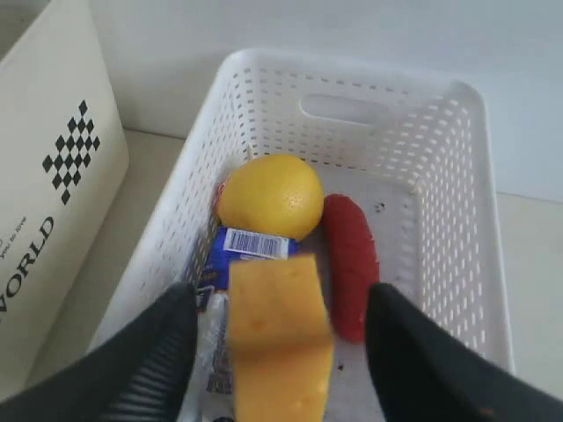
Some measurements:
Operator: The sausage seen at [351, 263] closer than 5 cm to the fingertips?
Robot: no
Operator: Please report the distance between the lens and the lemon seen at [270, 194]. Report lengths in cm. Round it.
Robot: 23 cm
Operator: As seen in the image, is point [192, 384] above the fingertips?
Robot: no
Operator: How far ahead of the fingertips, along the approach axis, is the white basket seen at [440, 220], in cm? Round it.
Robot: 13 cm
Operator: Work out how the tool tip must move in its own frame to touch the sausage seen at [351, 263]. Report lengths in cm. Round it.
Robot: right by 4 cm; down by 5 cm; forward by 11 cm
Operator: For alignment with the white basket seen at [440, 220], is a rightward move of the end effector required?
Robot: yes
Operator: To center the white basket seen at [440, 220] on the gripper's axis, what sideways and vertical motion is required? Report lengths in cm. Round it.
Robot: right by 9 cm; down by 3 cm
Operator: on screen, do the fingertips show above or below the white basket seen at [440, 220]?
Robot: below
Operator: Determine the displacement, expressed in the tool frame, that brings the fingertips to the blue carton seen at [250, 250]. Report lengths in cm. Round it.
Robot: left by 2 cm; down by 3 cm; forward by 9 cm
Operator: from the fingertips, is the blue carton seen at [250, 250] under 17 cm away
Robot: yes
